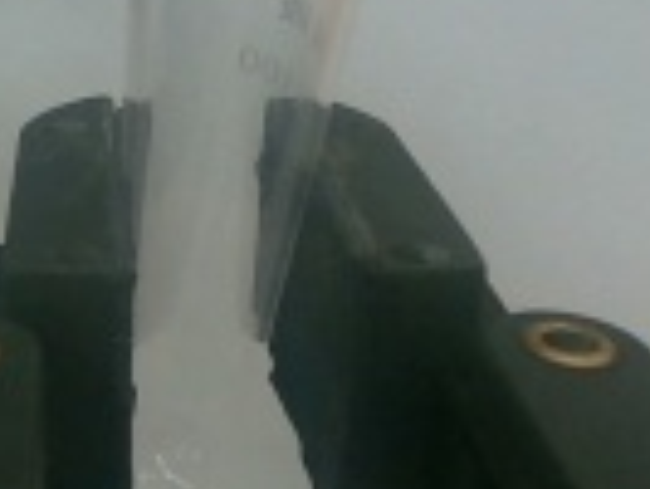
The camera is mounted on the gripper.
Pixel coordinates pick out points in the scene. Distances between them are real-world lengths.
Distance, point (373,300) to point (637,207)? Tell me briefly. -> Straight-line distance, point (373,300) to point (637,207): 18.3 centimeters.
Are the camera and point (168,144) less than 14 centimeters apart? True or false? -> True
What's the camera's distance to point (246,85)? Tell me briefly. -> The distance from the camera to point (246,85) is 7.4 centimeters.
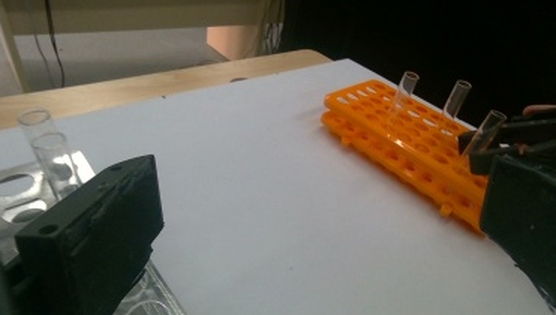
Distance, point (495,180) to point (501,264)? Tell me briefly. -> Straight-line distance, point (495,180) to point (501,264): 28.3 centimeters.
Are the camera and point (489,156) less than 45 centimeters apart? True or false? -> True
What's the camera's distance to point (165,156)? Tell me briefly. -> The distance from the camera to point (165,156) is 34.0 centimeters.
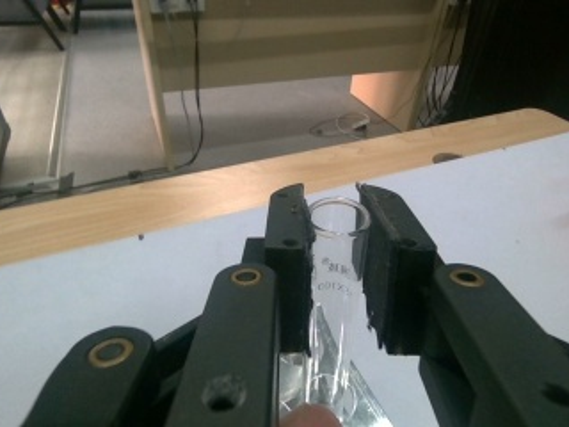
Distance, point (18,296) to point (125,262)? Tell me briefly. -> Straight-line distance, point (18,296) to point (125,262): 6.7 centimeters.
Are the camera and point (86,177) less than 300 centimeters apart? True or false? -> True
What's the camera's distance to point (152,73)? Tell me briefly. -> The distance from the camera to point (152,73) is 135.9 centimeters.
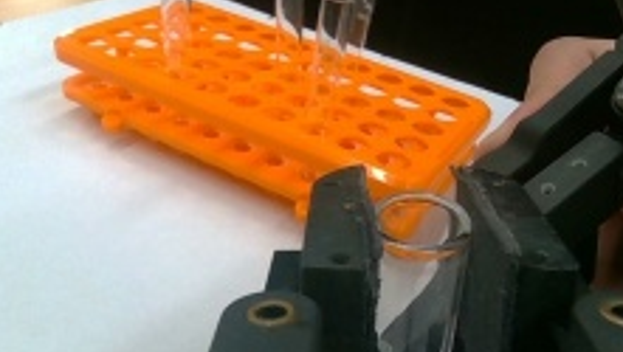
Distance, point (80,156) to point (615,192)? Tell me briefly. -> Straight-line distance, point (80,156) to point (615,192): 30.1 centimeters.
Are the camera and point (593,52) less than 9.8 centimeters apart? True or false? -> False
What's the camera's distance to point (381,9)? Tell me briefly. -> The distance from the camera to point (381,9) is 119.2 centimeters.
